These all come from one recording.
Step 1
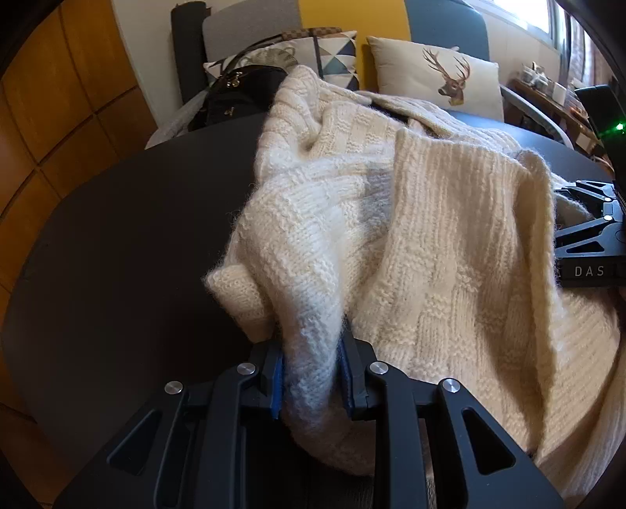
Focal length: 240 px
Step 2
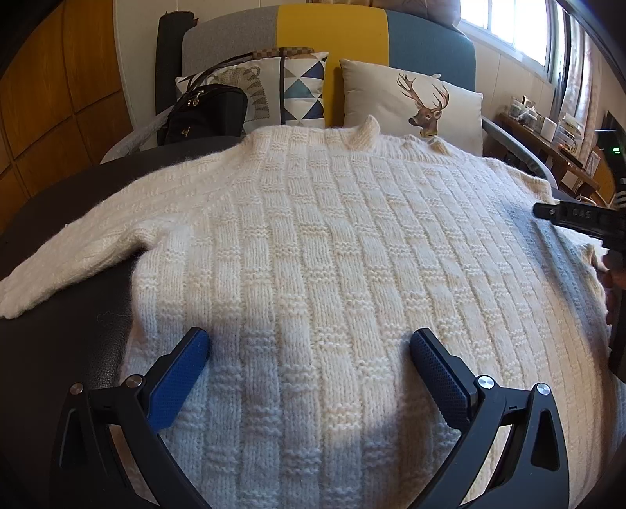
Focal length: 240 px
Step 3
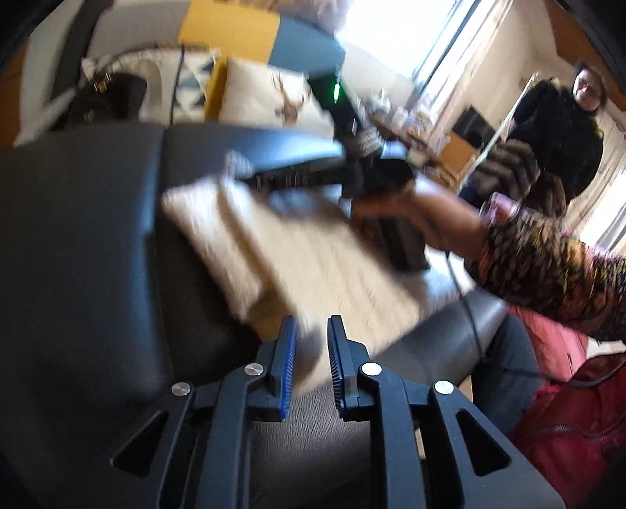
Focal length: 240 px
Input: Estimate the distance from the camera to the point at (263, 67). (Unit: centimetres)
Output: 67.7
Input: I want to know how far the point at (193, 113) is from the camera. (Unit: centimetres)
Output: 63.3
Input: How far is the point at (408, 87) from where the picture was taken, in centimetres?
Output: 145.0
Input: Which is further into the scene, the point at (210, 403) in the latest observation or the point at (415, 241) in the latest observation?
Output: point at (415, 241) in the latest observation
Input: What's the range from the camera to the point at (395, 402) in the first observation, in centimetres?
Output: 5.7
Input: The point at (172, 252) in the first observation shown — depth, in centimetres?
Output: 17.9
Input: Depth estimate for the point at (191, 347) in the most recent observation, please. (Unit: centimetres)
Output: 14.8
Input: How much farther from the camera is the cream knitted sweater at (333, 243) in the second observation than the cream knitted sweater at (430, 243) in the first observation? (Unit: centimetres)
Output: 3.9
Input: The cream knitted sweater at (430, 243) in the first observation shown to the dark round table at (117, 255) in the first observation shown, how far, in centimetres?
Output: 27.1
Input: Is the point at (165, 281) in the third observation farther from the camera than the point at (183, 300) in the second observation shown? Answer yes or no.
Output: yes
